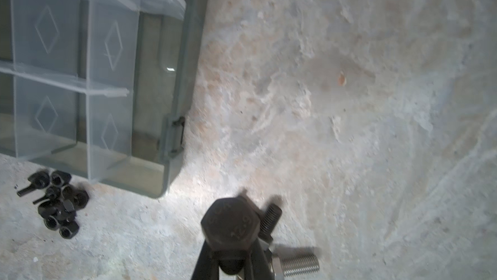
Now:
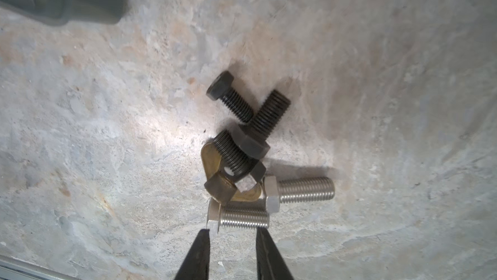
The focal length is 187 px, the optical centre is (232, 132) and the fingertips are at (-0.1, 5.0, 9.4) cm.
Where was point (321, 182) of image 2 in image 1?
[309, 259]
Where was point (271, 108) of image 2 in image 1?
[271, 218]
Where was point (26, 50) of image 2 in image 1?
[116, 186]
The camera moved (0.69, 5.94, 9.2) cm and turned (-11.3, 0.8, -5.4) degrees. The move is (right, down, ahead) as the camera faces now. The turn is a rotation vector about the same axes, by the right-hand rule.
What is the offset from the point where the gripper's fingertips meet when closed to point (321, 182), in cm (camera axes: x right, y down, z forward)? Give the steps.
Same point in image 1: (309, 259)
Lens distortion: small, but non-square pixels can throw off triangulation
Depth ≈ 13.4 cm
Right of the camera ≈ 6.4 cm
Down from the camera ≈ 3.4 cm
From the fingertips = (right, down, depth) - fingertips = (6.4, 3.4, 13.4) - (-0.1, 5.0, 9.4) = (6.5, -1.6, 4.0) cm
Would closing now pinch that exact spot? no
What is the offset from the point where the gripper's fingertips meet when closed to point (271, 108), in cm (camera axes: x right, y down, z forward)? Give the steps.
Same point in image 1: (271, 218)
Lens distortion: small, but non-square pixels can throw off triangulation
Depth ≈ 11.4 cm
Right of the camera ≈ 2.3 cm
Down from the camera ≈ -1.3 cm
From the fingertips = (right, down, depth) - fingertips = (2.3, -1.3, 11.4) - (-0.1, 5.0, 9.4) = (2.4, -6.3, 2.0) cm
Would closing now pinch that exact spot? no
